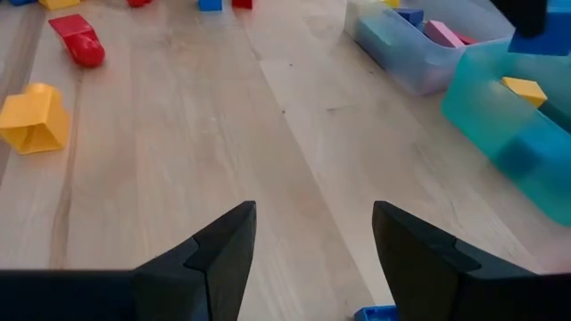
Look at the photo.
The teal bin near <518, 136> would linger in the frame longest under a pan in which direction, left or right?
Answer:
right
From the camera's view, to catch the small blue block near <413, 14> before it topples sideways into the yellow block near <34, 117>, put the support on its right or left side?
Answer:
left
Which answer, left or right, is the mistaken side of the gripper where the yellow block near <34, 117> sits in the camera view?
Answer:
right
Suppose the small blue block near <413, 14> and a cup placed at the exact middle of the image trade positions. Which way does the small blue block near <413, 14> travel, left or right?
Answer:
left
If someone viewed this photo upside down, would the yellow block near <34, 117> look higher than the small blue block near <413, 14> to them?
Answer:
yes
If this photo were printed on thin paper and viewed from the front, which side would the teal bin near <518, 136> be on, right or left?
Answer:
right
